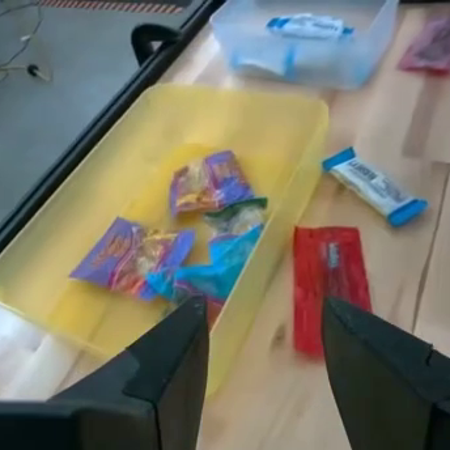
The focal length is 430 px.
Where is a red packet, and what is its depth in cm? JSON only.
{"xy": [330, 268], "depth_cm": 31.7}
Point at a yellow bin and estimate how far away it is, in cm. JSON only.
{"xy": [185, 122], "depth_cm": 43.4}
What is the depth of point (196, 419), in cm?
8.8
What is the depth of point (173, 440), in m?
0.069
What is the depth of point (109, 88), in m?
2.266
